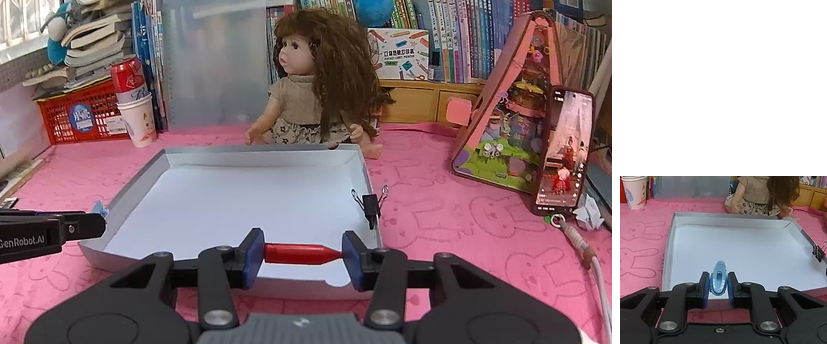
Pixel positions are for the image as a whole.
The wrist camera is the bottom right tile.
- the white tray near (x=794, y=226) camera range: 0.412 metres
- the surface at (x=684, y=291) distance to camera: 0.094 metres
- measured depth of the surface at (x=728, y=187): 0.491 metres
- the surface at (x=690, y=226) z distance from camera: 0.384 metres
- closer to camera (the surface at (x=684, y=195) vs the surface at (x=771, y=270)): the surface at (x=771, y=270)
